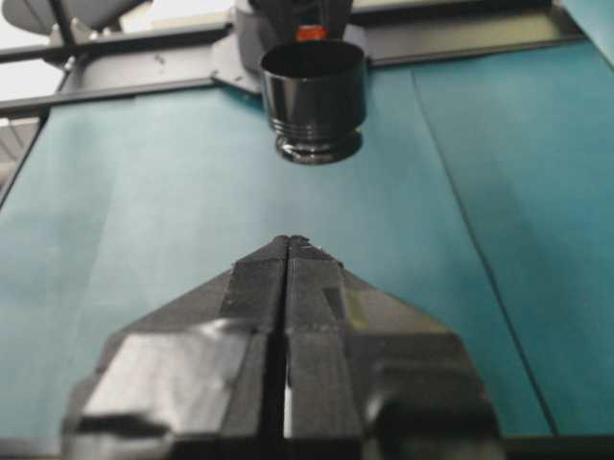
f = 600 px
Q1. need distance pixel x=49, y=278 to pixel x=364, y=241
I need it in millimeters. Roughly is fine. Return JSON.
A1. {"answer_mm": 282}

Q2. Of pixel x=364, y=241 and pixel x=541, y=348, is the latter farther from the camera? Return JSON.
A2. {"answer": false}

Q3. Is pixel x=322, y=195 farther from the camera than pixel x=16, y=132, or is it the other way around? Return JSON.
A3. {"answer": "pixel x=16, y=132"}

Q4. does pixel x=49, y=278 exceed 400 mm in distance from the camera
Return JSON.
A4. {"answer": true}

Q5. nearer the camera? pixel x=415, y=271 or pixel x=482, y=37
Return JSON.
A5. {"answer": "pixel x=415, y=271"}

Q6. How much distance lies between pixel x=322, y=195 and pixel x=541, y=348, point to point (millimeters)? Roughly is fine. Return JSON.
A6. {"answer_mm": 259}

